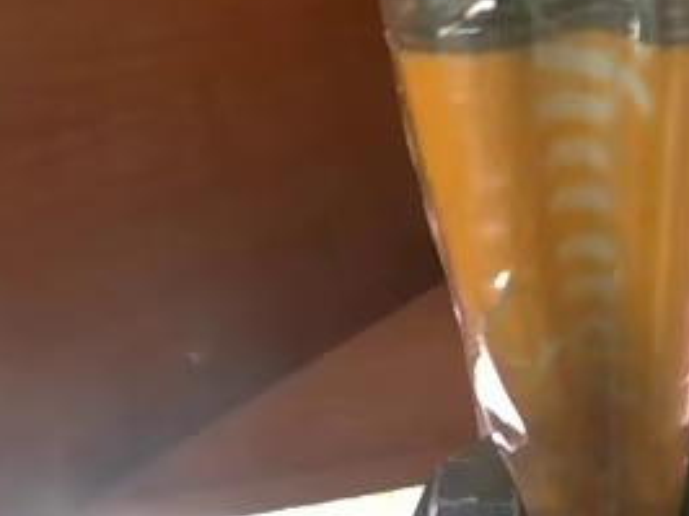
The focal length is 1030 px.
lens-to-book seen at (571,291) distance = 6.4 centimetres
pixel (560,6) distance from lens = 6.0 centimetres
pixel (599,112) range from camera = 6.1 centimetres
pixel (656,239) camera depth = 6.3 centimetres
pixel (480,55) camera depth = 6.2 centimetres
distance from camera to pixel (462,493) = 7.4 centimetres
camera range to pixel (477,164) = 6.4 centimetres
